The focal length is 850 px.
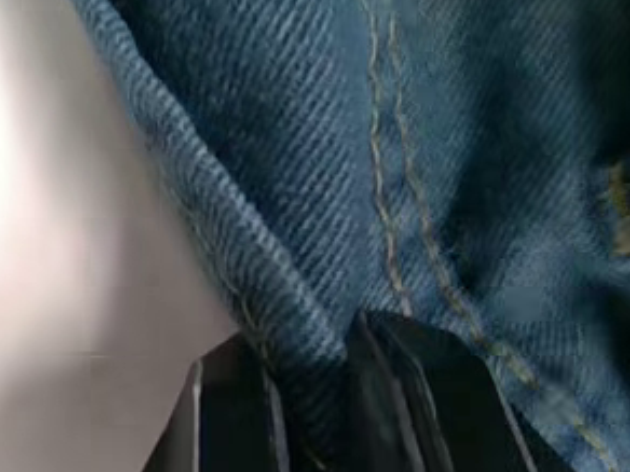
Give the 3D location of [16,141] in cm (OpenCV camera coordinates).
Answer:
(-3.4, -1.1, 9.3)

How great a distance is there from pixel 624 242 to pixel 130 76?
0.202 ft

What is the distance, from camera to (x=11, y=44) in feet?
0.309

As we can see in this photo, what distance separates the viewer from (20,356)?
0.092 m

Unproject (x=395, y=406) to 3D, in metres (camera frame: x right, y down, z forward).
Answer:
(0.007, 0.015, 0.073)

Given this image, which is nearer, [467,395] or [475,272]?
[467,395]

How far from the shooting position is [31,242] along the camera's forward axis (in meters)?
0.093

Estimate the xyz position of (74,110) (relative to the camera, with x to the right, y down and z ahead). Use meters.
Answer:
(-0.028, -0.014, 0.097)

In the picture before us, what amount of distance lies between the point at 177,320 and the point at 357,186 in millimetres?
27

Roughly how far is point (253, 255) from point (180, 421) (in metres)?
0.018

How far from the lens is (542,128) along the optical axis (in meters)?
0.109

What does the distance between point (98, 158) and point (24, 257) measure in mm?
15

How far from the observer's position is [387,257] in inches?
3.89

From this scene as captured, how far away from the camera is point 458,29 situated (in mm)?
109

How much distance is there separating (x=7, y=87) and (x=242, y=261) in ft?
0.118

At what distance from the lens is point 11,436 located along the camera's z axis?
90 millimetres

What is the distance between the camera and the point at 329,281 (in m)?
0.088

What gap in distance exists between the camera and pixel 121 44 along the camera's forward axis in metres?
0.083

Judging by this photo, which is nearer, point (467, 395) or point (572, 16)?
point (467, 395)
